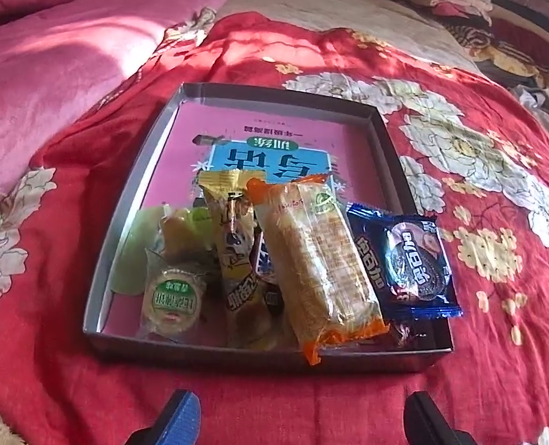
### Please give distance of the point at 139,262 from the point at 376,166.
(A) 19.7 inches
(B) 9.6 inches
(B) 9.6 inches

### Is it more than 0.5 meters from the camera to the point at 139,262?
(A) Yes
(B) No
(B) No

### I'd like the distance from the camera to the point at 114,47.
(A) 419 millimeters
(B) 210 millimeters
(A) 419 millimeters

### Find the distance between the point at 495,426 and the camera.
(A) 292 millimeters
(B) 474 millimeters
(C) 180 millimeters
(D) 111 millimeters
(C) 180 millimeters

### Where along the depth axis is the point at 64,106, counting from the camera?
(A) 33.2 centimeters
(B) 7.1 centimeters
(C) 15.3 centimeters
(A) 33.2 centimeters

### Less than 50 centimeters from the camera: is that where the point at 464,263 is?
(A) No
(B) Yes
(B) Yes

